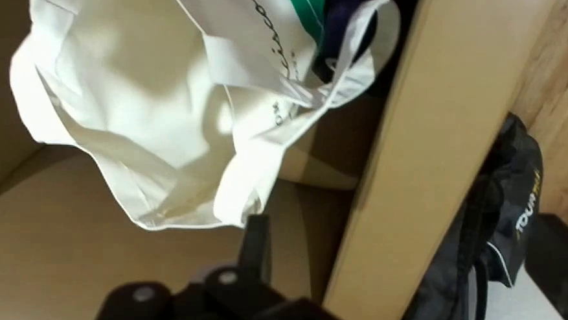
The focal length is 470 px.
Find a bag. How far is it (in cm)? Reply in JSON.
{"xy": [155, 83], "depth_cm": 54.4}
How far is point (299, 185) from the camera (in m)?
0.862
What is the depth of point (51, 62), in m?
0.422
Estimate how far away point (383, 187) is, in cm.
49.1
